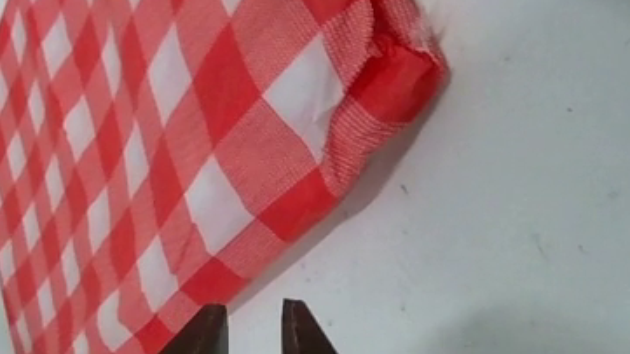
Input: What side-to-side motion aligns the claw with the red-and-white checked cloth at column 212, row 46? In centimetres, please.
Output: left: 1.7
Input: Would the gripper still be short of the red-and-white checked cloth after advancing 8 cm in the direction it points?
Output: yes
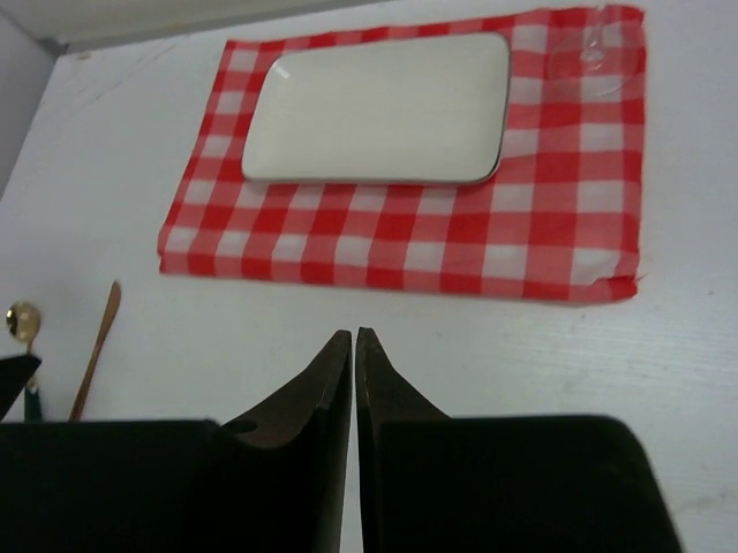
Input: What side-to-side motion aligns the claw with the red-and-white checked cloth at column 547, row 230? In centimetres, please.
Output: right: 14.1
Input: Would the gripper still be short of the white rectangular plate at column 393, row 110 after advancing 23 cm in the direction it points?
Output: yes
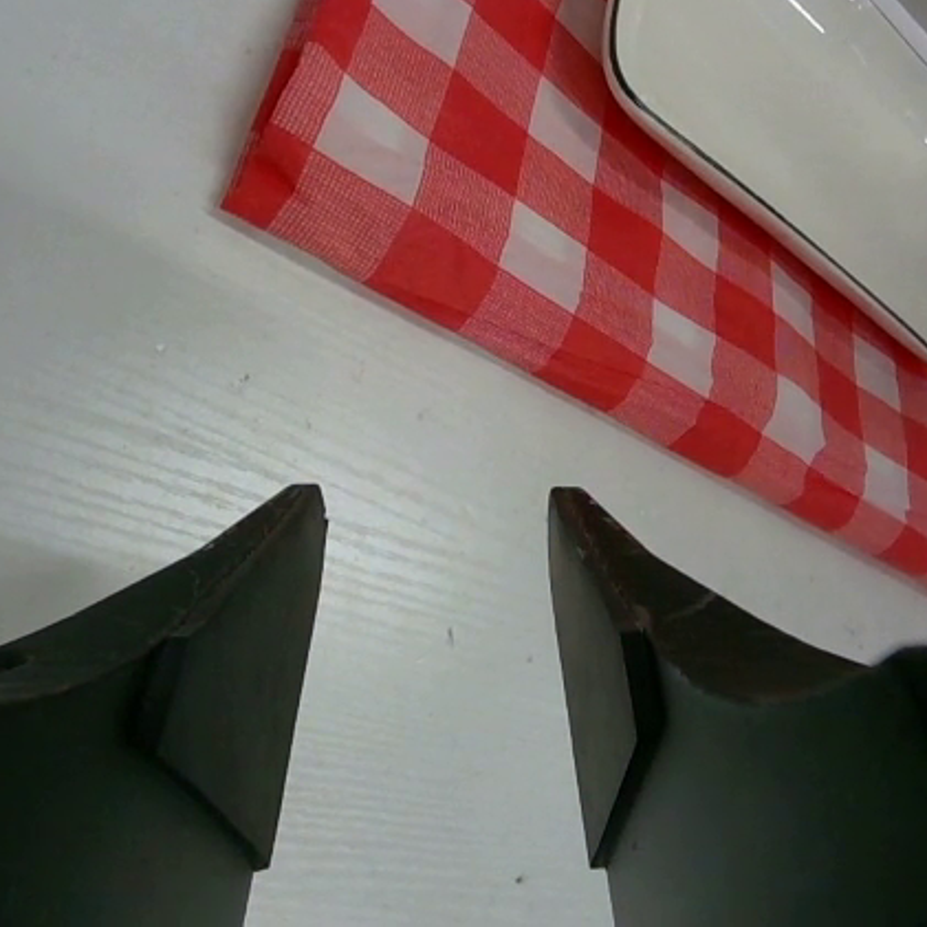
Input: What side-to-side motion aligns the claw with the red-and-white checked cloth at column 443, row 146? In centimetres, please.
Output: left: 0.5
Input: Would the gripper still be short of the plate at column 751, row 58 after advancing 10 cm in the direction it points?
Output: yes
